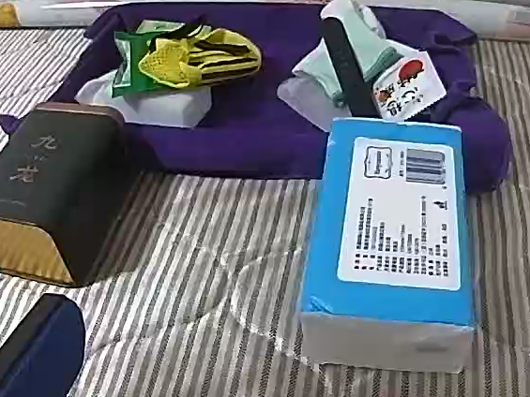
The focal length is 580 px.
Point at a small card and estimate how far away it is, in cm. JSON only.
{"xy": [409, 88], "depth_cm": 45.4}
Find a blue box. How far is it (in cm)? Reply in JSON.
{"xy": [388, 273], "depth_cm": 29.0}
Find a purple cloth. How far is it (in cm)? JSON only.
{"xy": [248, 134], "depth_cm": 41.5}
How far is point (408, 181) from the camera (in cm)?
34.2
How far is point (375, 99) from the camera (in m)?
0.477
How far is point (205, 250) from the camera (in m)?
0.381
